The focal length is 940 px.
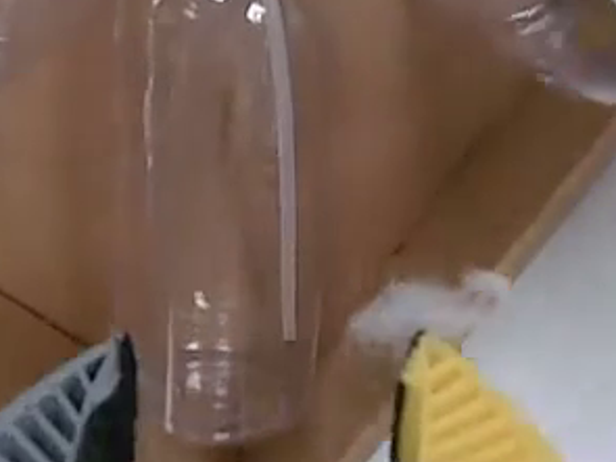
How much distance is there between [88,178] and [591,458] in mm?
134

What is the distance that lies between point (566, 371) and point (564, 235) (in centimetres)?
3.2

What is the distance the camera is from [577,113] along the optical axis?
6.77 inches

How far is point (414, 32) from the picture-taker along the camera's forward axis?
0.662 ft

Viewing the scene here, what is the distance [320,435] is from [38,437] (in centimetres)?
8.9

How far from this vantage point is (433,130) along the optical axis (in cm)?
20.8

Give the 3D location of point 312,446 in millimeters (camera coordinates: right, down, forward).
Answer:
(1, 43, 190)

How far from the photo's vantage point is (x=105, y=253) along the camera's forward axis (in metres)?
0.213

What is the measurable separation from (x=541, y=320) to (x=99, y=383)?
12.9 cm

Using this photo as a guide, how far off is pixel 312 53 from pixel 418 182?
37 mm

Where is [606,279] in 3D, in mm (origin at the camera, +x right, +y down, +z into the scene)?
(66, 11, 218)

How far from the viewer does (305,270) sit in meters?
0.209

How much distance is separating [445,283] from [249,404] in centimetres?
5.4

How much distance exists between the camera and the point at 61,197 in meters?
0.209

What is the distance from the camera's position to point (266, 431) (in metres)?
0.207

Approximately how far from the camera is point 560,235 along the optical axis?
21.5 centimetres

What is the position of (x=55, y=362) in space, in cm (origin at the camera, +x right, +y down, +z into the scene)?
(-5.6, 2.9, 20.6)

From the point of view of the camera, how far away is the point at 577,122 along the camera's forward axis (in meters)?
0.170
